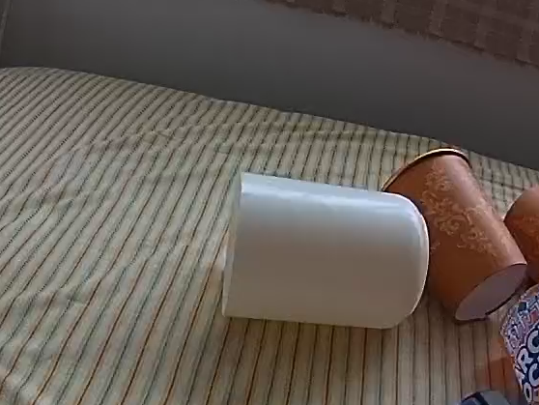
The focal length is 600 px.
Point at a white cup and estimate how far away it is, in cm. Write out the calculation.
Position in the image: (329, 254)
Edge pixels: (320, 323), (334, 185)
Apparent size = √((334 − 320)² + (323 − 185)²) = 139 px
Physical size ≈ 6.7 cm
Depth = focal length × physical size ÷ apparent size = 600 × 6.7 ÷ 139 = 28.9 cm
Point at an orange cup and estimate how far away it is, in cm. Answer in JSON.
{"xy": [474, 254], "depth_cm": 29.4}
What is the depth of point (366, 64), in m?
0.558
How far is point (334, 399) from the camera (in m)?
0.272
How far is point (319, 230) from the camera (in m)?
0.271
